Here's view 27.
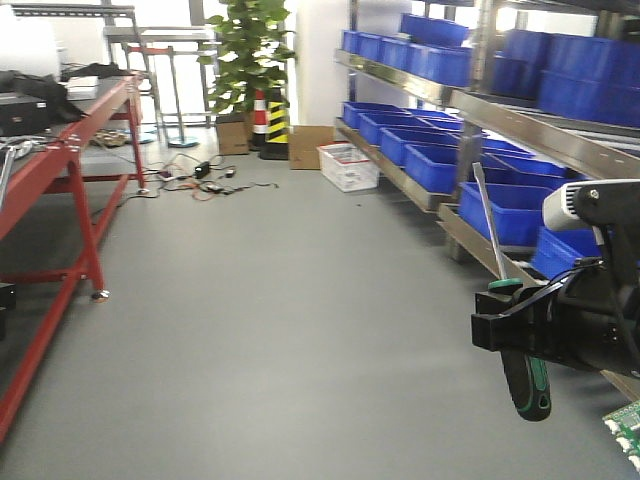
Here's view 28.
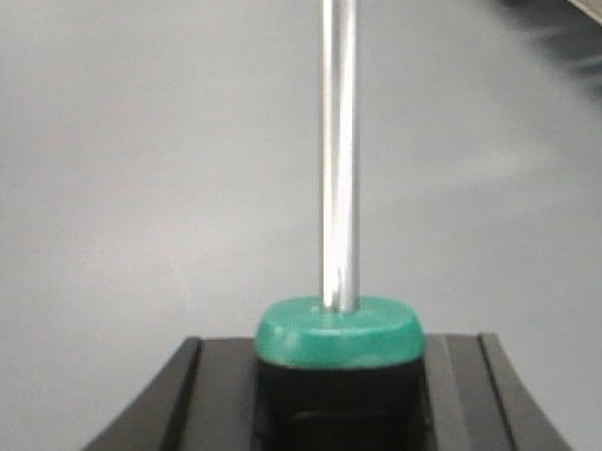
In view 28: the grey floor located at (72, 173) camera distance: 1.77 meters
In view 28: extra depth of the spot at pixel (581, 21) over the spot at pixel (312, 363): 2.21 meters
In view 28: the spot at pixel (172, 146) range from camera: 1.84 meters
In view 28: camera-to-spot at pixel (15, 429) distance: 1.32 meters
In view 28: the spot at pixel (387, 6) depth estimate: 2.35 meters
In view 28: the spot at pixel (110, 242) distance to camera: 1.62 meters
